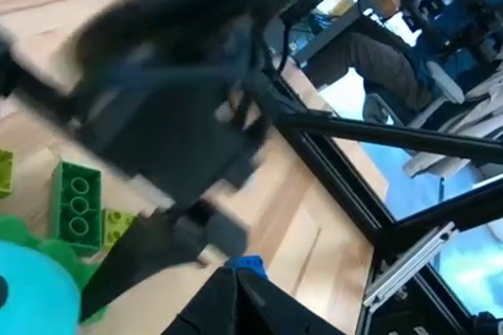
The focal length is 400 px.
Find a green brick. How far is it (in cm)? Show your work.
Pixel: (75, 193)
Edges: (50, 209), (102, 209)
Apparent size = 102 − 50 = 52 px
Real size ≈ 3.5 cm
Depth = focal length × real size / apparent size = 400 × 3.5 / 52 = 26.9 cm
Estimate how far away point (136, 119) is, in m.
0.147
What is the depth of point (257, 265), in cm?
36.7
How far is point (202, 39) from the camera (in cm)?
14.6
